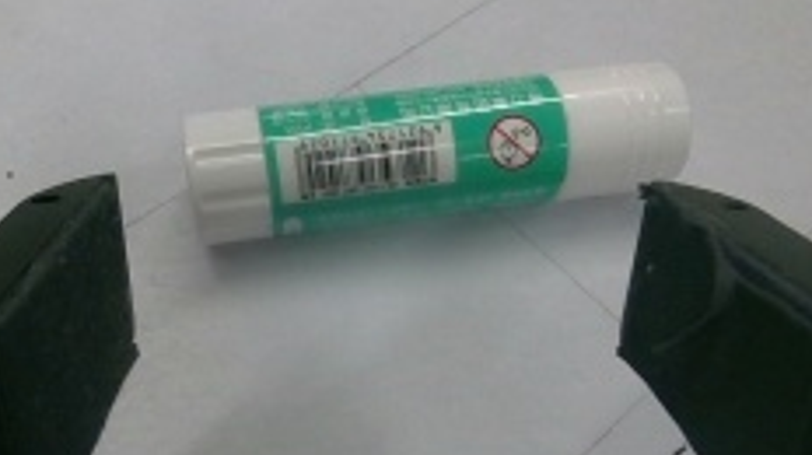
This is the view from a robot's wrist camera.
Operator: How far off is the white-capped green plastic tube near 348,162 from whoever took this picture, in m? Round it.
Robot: about 0.14 metres
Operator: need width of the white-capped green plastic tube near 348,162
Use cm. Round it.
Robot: about 2 centimetres
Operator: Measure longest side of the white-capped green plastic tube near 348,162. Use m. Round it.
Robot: about 0.10 metres
